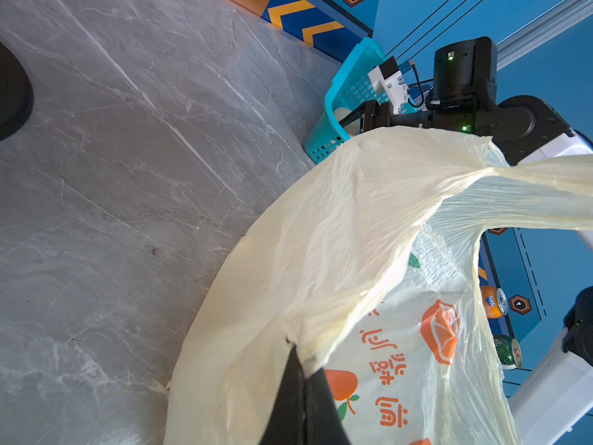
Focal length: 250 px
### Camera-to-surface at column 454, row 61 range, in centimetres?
roughly 30.8 cm

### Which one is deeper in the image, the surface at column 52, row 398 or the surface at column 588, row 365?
the surface at column 588, row 365

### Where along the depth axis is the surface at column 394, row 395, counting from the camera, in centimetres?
roughly 22.7 cm

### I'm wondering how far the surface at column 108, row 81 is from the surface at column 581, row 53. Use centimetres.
roughly 91.7 cm

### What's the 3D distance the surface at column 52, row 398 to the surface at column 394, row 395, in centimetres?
roughly 28.7 cm

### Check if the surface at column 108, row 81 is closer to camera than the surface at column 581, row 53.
yes

